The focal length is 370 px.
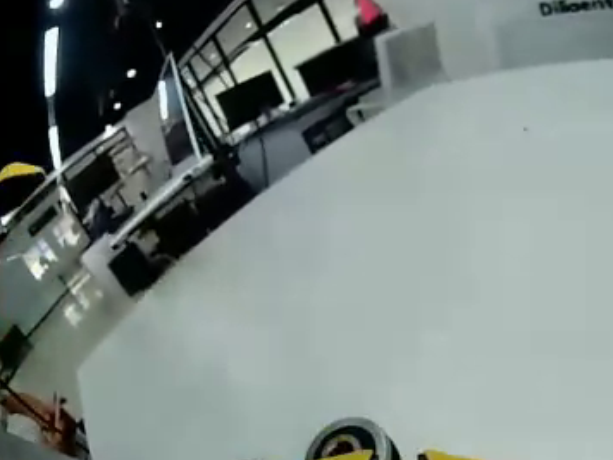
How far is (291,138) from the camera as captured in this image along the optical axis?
2205 millimetres

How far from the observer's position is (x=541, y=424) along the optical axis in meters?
0.11

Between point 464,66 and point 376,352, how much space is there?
2.48 meters

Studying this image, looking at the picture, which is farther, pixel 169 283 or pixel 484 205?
pixel 169 283

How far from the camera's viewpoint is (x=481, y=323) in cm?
18.1

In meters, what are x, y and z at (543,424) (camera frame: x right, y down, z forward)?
(0.096, 0.082, 0.112)

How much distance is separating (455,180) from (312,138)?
1.94m

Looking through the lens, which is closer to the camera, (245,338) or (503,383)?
(503,383)

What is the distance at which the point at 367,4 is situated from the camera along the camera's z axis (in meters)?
2.09

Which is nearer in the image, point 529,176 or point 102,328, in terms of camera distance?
point 529,176

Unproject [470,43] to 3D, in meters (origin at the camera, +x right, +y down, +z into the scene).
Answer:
(1.000, -1.286, 2.024)

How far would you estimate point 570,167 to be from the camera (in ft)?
0.89

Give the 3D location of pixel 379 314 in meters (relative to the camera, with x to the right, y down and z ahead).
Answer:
(0.048, 0.056, 0.235)

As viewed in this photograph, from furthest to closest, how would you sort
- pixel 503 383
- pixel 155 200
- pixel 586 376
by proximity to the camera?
1. pixel 155 200
2. pixel 503 383
3. pixel 586 376

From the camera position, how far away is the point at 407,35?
148.6 cm

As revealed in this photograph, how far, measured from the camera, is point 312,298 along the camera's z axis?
29.5 cm

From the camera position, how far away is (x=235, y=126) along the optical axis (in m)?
2.70

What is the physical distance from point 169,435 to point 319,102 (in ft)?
7.73

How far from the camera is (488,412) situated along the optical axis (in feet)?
0.44

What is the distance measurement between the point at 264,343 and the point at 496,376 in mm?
179

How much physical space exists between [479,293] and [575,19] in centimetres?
111.0

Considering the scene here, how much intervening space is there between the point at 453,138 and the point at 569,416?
0.45 m

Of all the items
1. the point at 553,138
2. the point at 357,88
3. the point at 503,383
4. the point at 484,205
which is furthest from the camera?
the point at 357,88
